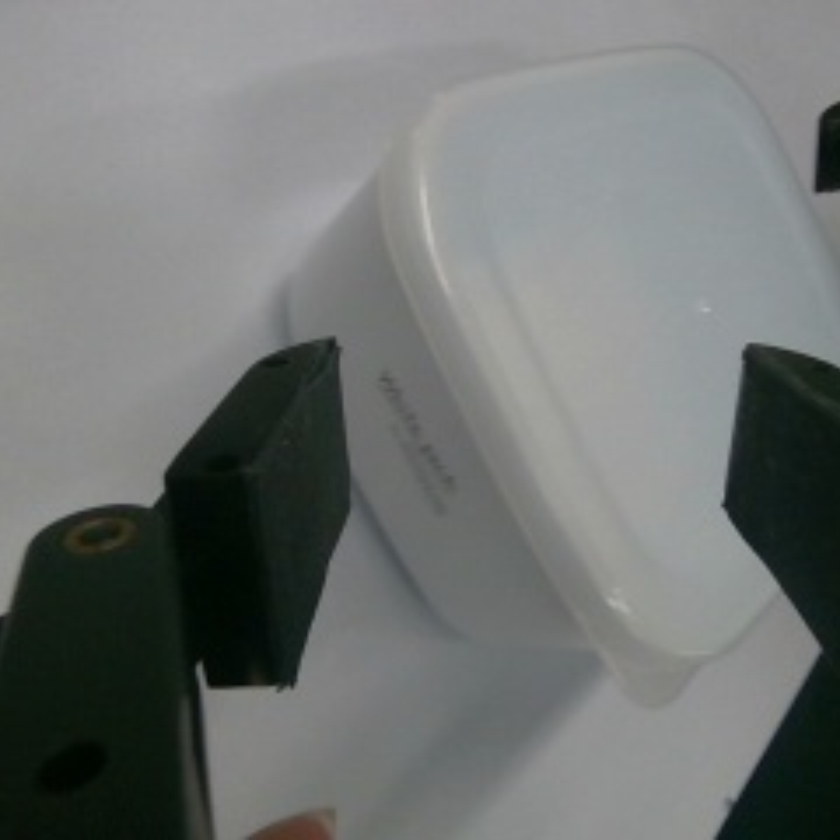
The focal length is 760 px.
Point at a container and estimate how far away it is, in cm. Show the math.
Location: (575, 243)
Endpoints: (467, 84), (720, 654)
Span in pixels = sqrt((720 - 467)**2 + (654 - 84)**2) = 624 px
Actual span ~ 10.8 cm
Depth = focal length * actual span / span in pixels = 760 * 10.8 / 624 = 13.2 cm
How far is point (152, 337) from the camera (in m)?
0.15
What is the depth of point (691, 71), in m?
0.17
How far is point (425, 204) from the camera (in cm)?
11.8
